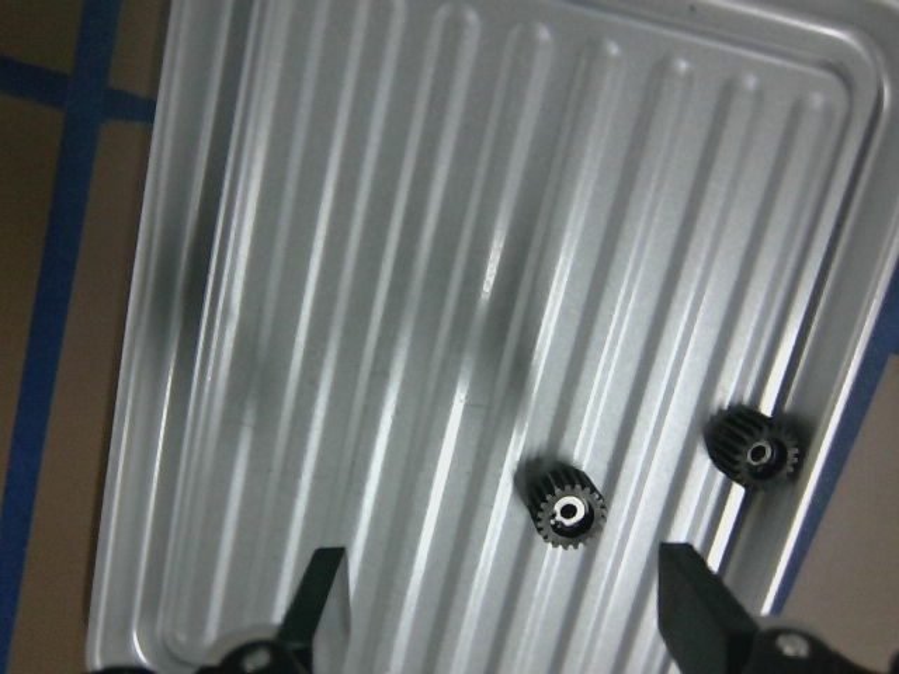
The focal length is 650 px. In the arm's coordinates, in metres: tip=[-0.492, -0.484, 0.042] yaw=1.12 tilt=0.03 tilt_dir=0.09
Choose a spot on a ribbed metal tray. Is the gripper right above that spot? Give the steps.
Ribbed metal tray: pixel (460, 239)
Spot straight below the gripper: (488, 505)
Gap right in the image ≈ -0.007 m
Gap up in the image ≈ 0.081 m
Image right, in the arm's axes = (cos(yaw), sin(yaw)) = (cos(1.12), sin(1.12)) = (0.436, 0.900)
Image up, in the arm's axes = (-sin(yaw), cos(yaw)) = (-0.900, 0.436)
Move = gap right × image right + gap up × image up = -0.007 × (0.436, 0.900) + 0.081 × (-0.900, 0.436) = (-0.076, 0.029) m
New position = tip + move = (-0.492, -0.484) + (-0.076, 0.029) = (-0.568, -0.455) m
Length of the move = √((-0.076)² + 0.029²) = 0.081 m
Lined up (within 0.02 m)? 0.081 ≥ 0.02, so no
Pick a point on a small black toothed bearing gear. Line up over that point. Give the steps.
Small black toothed bearing gear: pixel (753, 448)
Spot straight below the gripper: (488, 505)
Gap right in the image ≈ 0.078 m
Gap up in the image ≈ 0.019 m
Image right, in the arm's axes = (cos(yaw), sin(yaw)) = (cos(1.12), sin(1.12)) = (0.436, 0.900)
Image up, in the arm's axes = (-sin(yaw), cos(yaw)) = (-0.900, 0.436)
Move = gap right × image right + gap up × image up = 0.078 × (0.436, 0.900) + 0.019 × (-0.900, 0.436) = (0.017, 0.078) m
New position = tip + move = (-0.492, -0.484) + (0.017, 0.078) = (-0.475, -0.406) m
Length of the move = √(0.017² + 0.078²) = 0.080 m
Lined up to begin with (within 0.02 m)? 0.080 ≥ 0.02, so no
